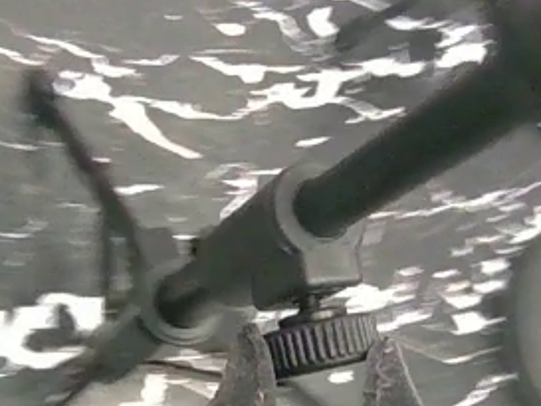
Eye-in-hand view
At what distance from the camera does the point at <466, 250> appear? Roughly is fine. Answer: roughly 36 cm
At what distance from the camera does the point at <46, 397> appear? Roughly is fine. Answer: roughly 26 cm
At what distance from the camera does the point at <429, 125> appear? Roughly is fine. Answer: roughly 11 cm
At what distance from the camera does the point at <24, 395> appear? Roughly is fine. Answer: roughly 26 cm
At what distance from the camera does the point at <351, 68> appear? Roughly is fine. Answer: roughly 37 cm
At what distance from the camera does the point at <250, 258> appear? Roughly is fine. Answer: roughly 15 cm
